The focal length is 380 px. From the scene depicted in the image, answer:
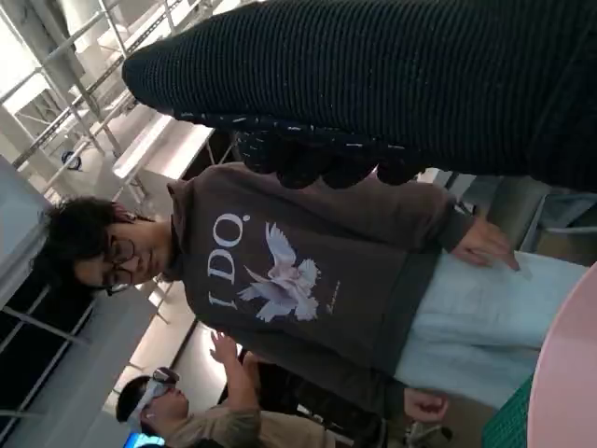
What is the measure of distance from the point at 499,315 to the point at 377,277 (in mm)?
222

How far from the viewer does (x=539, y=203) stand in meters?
1.24

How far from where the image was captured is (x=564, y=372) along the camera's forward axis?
222 millimetres

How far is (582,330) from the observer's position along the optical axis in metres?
0.22

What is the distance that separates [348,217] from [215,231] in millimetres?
274

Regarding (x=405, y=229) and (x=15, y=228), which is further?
(x=15, y=228)

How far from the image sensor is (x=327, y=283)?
70.9cm

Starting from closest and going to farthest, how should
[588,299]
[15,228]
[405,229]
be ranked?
[588,299] → [405,229] → [15,228]

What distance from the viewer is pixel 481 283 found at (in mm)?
666

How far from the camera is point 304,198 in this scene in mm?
705

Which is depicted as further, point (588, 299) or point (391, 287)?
point (391, 287)

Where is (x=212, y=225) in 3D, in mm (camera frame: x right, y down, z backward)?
(-175, 6, -771)

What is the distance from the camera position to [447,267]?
26.59 inches

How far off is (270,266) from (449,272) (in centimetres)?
33.2

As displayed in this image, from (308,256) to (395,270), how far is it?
163mm

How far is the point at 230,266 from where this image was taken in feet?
2.51

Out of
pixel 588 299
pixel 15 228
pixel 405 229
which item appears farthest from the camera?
pixel 15 228

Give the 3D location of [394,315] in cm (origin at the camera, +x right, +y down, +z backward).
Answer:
(17.5, 16.7, -67.9)

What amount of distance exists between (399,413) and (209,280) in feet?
1.55

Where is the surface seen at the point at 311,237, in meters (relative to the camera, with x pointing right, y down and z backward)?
(0.026, 0.028, -0.711)

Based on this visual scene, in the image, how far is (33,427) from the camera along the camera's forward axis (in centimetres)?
273.0

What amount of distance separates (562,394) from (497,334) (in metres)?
0.49

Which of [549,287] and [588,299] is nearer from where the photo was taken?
[588,299]
